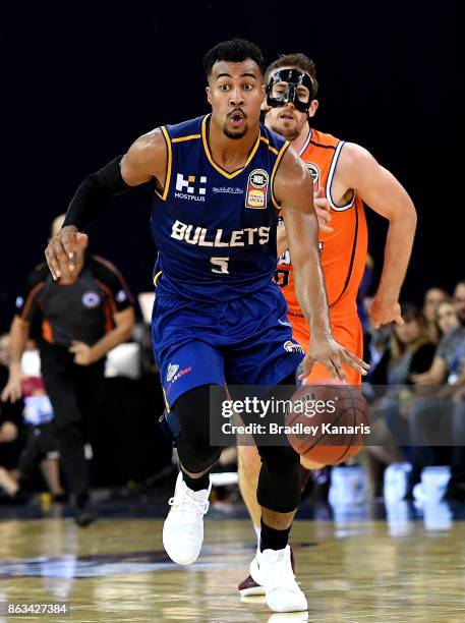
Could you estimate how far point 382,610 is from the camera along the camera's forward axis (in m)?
8.50

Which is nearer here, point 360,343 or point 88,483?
point 360,343

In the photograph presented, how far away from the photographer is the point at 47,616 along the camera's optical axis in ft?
27.9

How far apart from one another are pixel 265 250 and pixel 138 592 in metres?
1.53

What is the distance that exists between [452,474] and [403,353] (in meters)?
1.55

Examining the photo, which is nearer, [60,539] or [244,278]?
[244,278]

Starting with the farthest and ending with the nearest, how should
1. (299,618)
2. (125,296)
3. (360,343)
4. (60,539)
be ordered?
1. (125,296)
2. (60,539)
3. (360,343)
4. (299,618)

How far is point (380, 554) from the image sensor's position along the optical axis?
1238 cm

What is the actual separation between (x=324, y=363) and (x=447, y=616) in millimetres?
911

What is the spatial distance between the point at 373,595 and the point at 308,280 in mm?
1328

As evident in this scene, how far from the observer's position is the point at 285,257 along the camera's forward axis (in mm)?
11055

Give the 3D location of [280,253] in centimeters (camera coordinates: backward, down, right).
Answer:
(-1060, -24, 20)

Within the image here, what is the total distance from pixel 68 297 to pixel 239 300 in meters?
9.14

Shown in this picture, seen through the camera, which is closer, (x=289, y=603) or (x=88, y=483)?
(x=289, y=603)

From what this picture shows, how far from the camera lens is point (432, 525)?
15445 millimetres

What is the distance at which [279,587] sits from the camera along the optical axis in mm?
8836

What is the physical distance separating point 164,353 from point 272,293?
52 cm

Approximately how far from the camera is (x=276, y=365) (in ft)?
29.7

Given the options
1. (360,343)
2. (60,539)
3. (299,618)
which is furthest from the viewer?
(60,539)

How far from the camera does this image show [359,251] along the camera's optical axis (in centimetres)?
1145

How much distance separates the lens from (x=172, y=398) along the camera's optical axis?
348 inches

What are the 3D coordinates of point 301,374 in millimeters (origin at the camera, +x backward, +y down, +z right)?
(-8648, 214, 237)

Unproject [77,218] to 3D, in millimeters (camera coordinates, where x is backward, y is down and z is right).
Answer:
(-9102, -335, -557)
